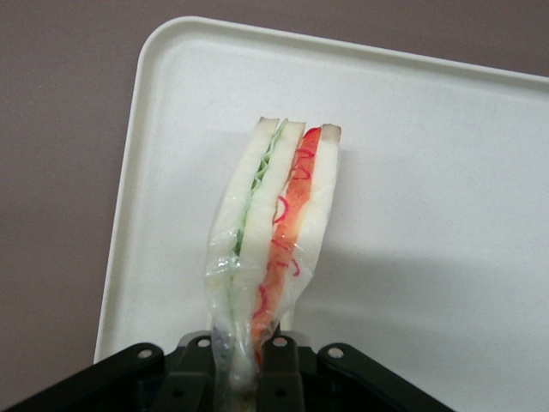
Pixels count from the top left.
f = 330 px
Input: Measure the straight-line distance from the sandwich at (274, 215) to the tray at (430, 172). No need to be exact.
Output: 13 cm
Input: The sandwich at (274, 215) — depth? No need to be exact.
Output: 14 cm
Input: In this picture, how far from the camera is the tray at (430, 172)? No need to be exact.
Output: 22 cm
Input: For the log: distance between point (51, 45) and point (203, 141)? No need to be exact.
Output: 12 cm
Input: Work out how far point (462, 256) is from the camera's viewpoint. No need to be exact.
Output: 22 cm
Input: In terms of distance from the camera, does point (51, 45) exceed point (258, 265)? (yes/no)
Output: Yes
